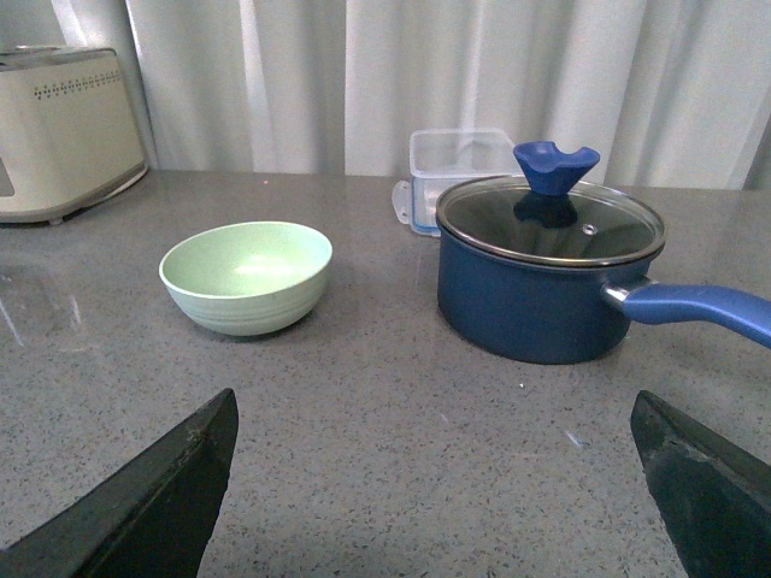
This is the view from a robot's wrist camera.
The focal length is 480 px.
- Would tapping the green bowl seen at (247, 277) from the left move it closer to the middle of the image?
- yes
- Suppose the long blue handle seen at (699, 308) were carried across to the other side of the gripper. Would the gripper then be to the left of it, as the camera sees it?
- no
